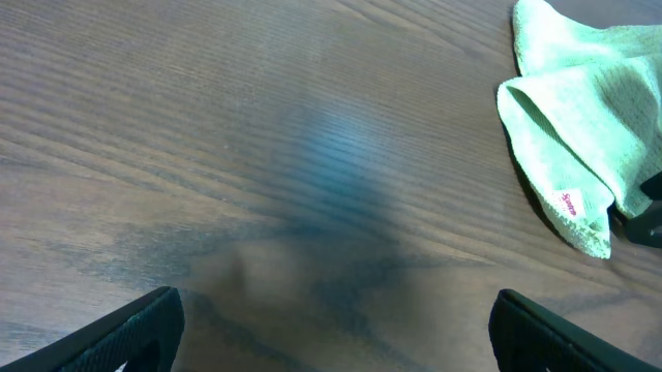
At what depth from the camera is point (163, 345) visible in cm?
8.7

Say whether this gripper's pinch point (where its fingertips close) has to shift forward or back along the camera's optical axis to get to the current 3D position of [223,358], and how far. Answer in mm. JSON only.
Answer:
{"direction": "forward", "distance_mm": 56}

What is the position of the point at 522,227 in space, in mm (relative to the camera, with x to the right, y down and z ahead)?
(127, 28, 225)

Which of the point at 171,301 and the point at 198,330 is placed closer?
the point at 171,301

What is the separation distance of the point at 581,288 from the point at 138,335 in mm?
252

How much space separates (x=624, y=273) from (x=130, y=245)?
0.310 m

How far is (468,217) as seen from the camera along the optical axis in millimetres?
216

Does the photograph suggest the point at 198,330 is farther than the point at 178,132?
No

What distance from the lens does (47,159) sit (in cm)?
16.5

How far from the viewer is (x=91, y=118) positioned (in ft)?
0.589

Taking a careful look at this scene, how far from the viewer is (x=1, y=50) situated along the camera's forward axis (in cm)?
18.2

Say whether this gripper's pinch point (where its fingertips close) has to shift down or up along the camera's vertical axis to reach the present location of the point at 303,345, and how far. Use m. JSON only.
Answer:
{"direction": "down", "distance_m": 0.043}

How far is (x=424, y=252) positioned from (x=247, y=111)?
137 mm

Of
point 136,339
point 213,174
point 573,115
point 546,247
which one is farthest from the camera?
point 573,115

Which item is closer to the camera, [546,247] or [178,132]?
[178,132]

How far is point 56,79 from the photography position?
0.183 meters

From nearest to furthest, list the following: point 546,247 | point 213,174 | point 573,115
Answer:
point 213,174 < point 546,247 < point 573,115

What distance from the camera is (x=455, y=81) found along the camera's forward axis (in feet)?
0.878

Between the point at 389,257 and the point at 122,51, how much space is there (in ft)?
0.660

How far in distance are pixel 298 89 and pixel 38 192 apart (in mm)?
150

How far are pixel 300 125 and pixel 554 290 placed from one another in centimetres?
19.2

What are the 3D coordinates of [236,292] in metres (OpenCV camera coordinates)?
(-0.048, 0.052, 0.163)

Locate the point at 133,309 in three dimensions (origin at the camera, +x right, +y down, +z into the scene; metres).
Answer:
(-0.046, 0.029, 0.077)

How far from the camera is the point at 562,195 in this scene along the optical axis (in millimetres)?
240

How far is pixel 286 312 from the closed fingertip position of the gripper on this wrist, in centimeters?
7.9

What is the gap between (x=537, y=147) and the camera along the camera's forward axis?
0.259m

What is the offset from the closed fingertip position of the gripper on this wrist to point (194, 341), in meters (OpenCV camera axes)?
(-0.062, 0.037, 0.055)
